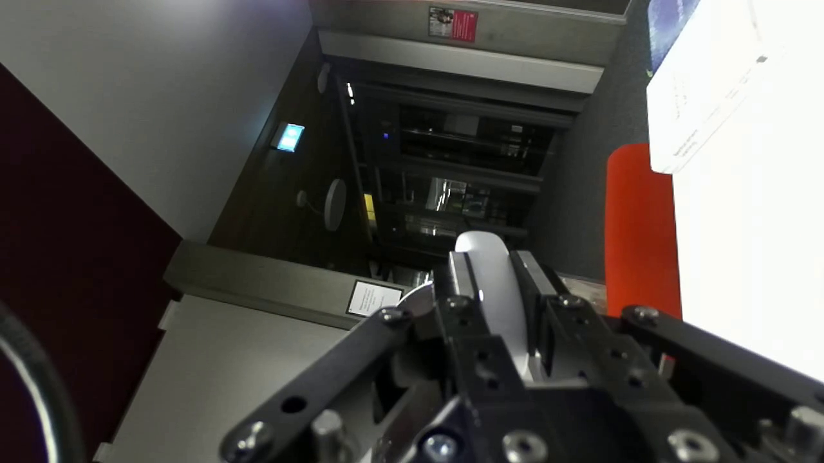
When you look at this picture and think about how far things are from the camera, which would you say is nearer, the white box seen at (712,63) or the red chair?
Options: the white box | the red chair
the white box
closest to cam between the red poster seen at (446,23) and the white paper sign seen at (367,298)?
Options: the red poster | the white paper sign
the white paper sign
